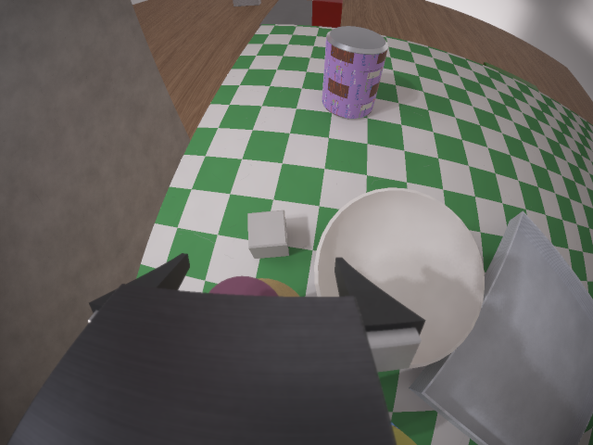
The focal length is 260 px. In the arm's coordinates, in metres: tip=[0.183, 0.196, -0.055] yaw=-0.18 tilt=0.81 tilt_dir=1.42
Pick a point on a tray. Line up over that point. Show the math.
Tray: at (521, 351)
Going straight down, the gripper lands at: (268, 279)
Error right in the image ≈ 0.270 m
Error up in the image ≈ -0.078 m
Image right, in the arm's axes = (cos(yaw), sin(yaw)) = (cos(-0.18), sin(-0.18)) = (0.984, -0.179)
Image up, in the arm's axes = (-sin(yaw), cos(yaw)) = (0.179, 0.984)
Move = error right · image right + error up · image up = 0.270 · (0.984, -0.179) + (-0.078) · (0.179, 0.984) = (0.252, -0.125) m
Target = tip + move = (0.183, 0.196) + (0.252, -0.125) = (0.435, 0.071) m
Distance to move = √(0.252² + (-0.125)²) = 0.281 m
Lined up to begin with (within 0.02 m)? 0.281 ≥ 0.02, so no
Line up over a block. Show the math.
Block: at (268, 235)
Going straight down, the gripper lands at: (268, 279)
Error right in the image ≈ -0.011 m
Error up in the image ≈ 0.056 m
Image right, in the arm's axes = (cos(yaw), sin(yaw)) = (cos(-0.18), sin(-0.18)) = (0.984, -0.179)
Image up, in the arm's axes = (-sin(yaw), cos(yaw)) = (0.179, 0.984)
Move = error right · image right + error up · image up = -0.011 · (0.984, -0.179) + 0.056 · (0.179, 0.984) = (-0.001, 0.057) m
Target = tip + move = (0.183, 0.196) + (-0.001, 0.057) = (0.182, 0.253) m
Distance to move = √((-0.001)² + 0.057²) = 0.057 m
Lined up to begin with (within 0.02 m)? 0.057 ≥ 0.02, so no
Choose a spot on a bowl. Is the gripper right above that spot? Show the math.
Bowl: at (409, 262)
Going straight down, the gripper lands at: (268, 279)
Error right in the image ≈ 0.126 m
Error up in the image ≈ 0.038 m
Image right, in the arm's axes = (cos(yaw), sin(yaw)) = (cos(-0.18), sin(-0.18)) = (0.984, -0.179)
Image up, in the arm's axes = (-sin(yaw), cos(yaw)) = (0.179, 0.984)
Move = error right · image right + error up · image up = 0.126 · (0.984, -0.179) + 0.038 · (0.179, 0.984) = (0.131, 0.015) m
Target = tip + move = (0.183, 0.196) + (0.131, 0.015) = (0.314, 0.211) m
Distance to move = √(0.131² + 0.015²) = 0.132 m
Lined up (within 0.02 m)? 0.132 ≥ 0.02, so no
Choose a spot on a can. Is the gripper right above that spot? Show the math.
Can: at (352, 70)
Going straight down, the gripper lands at: (268, 279)
Error right in the image ≈ 0.075 m
Error up in the image ≈ 0.235 m
Image right, in the arm's axes = (cos(yaw), sin(yaw)) = (cos(-0.18), sin(-0.18)) = (0.984, -0.179)
Image up, in the arm's axes = (-sin(yaw), cos(yaw)) = (0.179, 0.984)
Move = error right · image right + error up · image up = 0.075 · (0.984, -0.179) + 0.235 · (0.179, 0.984) = (0.116, 0.218) m
Target = tip + move = (0.183, 0.196) + (0.116, 0.218) = (0.299, 0.414) m
Distance to move = √(0.116² + 0.218²) = 0.247 m
Lined up (within 0.02 m)? 0.247 ≥ 0.02, so no
